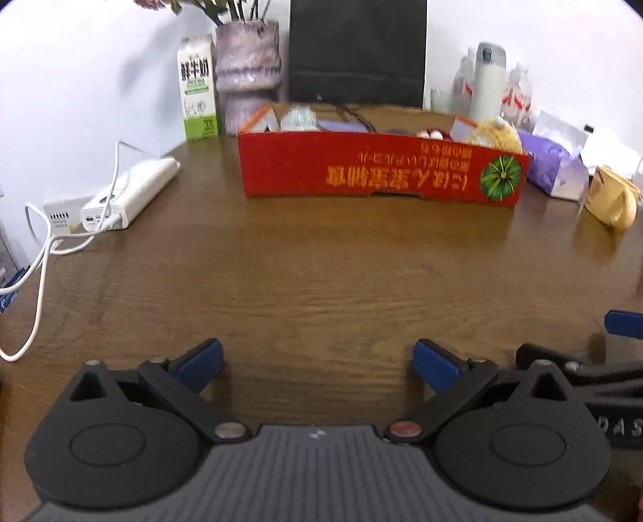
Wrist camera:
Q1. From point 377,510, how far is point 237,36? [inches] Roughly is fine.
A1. 24 inches

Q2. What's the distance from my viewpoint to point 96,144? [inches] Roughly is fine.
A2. 25 inches

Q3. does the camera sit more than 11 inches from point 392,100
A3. Yes

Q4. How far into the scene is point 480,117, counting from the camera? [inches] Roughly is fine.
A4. 18 inches

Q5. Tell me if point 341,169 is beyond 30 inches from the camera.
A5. No

